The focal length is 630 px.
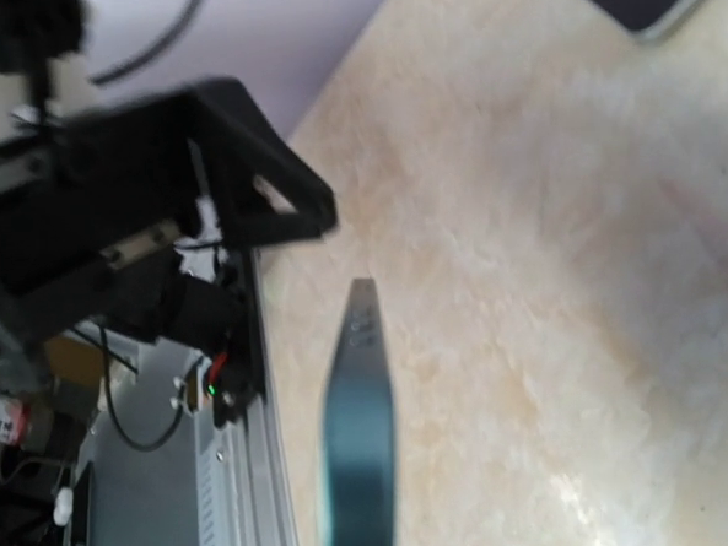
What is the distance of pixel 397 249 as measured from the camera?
0.411m

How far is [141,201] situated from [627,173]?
0.694ft

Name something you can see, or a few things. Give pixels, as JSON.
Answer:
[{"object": "phone", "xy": [359, 434]}]

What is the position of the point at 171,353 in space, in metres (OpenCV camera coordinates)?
(-0.222, 0.093, 0.701)

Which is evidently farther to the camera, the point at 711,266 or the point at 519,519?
the point at 519,519

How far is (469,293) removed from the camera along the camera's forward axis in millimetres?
337

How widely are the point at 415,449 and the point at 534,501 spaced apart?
0.282 ft

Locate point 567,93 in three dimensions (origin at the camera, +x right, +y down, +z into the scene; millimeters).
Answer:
(112, -98, 328)

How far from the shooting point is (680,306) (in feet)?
0.755

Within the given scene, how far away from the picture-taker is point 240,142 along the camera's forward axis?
208mm

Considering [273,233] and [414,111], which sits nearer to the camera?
[273,233]

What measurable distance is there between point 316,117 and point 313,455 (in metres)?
0.354

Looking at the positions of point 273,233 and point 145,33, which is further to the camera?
point 145,33

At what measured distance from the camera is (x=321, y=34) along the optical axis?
0.649 metres

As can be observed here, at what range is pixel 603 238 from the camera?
0.902 feet

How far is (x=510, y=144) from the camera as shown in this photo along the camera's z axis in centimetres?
35.4

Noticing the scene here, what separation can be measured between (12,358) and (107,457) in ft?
2.387

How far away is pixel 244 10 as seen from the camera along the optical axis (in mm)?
615
